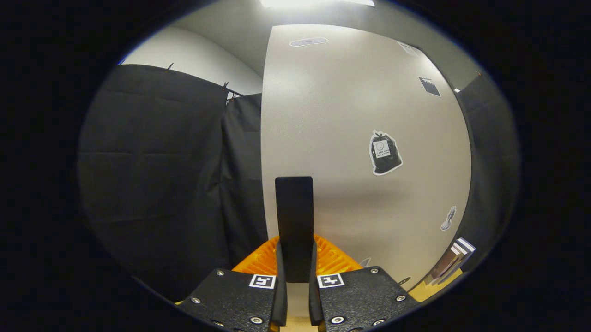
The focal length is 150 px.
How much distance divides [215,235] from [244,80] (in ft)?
6.739

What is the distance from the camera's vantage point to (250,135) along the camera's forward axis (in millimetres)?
1003

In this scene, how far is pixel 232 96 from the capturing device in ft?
3.638

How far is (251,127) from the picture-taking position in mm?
1020

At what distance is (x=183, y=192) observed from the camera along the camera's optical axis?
0.704 metres

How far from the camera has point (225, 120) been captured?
39.00 inches

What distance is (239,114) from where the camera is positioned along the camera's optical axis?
103.7cm

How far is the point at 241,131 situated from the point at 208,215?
2.290 feet

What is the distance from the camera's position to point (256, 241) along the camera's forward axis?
0.888 meters

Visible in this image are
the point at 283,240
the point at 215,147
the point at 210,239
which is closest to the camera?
the point at 283,240

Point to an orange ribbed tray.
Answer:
[332,260]

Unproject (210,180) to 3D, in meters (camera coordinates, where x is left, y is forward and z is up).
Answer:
(0.574, 0.865, -0.067)

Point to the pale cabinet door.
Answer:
(351, 139)

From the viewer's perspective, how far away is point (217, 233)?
819 millimetres

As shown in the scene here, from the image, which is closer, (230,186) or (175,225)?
(175,225)

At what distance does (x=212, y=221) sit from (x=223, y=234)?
5.30 inches

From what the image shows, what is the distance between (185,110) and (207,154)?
39.4 cm

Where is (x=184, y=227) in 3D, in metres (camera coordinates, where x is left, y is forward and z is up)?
(0.695, 0.660, -0.386)

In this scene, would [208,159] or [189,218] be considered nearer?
[189,218]
